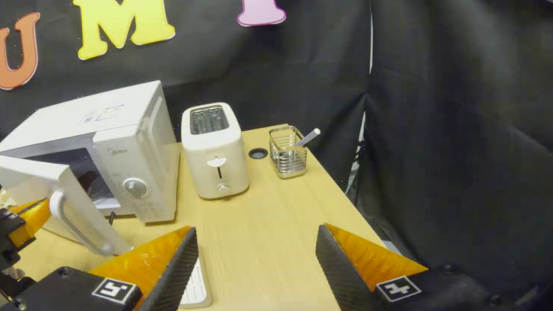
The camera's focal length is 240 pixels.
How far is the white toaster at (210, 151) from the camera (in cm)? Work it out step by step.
Physical size ≈ 12.2 cm
Endpoints: (183, 156), (243, 146)
Size in the image = √((243 − 183)² + (156 − 146)²) = 61 px
Distance = focal length × physical size / size in the image = 240 × 12.2 / 61 = 48.0 cm
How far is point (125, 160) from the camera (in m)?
0.363
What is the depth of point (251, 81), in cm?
85.2
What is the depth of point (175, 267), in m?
0.096
